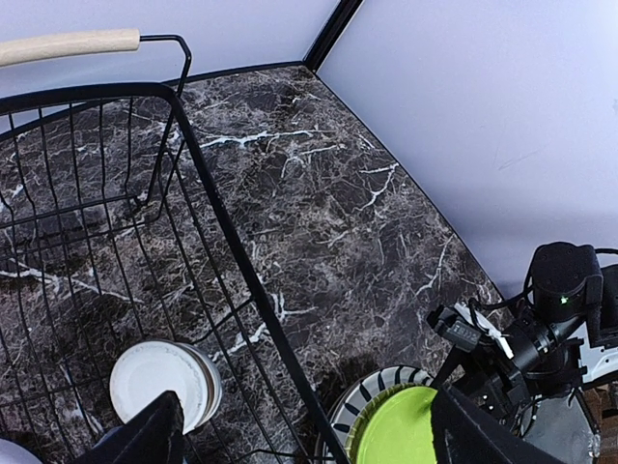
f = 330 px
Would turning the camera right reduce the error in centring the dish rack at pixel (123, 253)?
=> no
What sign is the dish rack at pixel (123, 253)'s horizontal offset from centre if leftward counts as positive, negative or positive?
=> positive
